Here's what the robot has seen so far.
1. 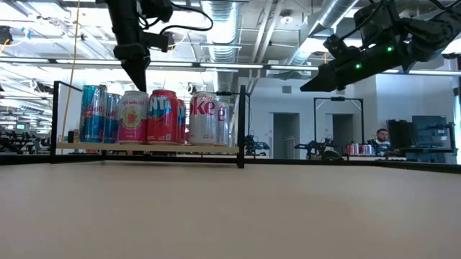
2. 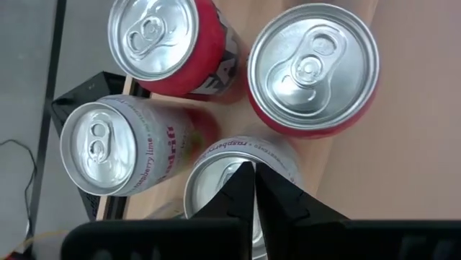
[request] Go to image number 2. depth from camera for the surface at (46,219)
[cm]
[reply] Its depth is about 167.8 centimetres.
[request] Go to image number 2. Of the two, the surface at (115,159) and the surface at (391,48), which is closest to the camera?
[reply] Going with the surface at (115,159).
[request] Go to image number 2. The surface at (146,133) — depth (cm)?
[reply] Estimated at 13.2 centimetres.
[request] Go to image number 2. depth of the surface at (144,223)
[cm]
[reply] It's about 3.5 centimetres away.
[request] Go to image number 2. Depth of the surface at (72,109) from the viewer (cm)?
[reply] Estimated at 75.5 centimetres.
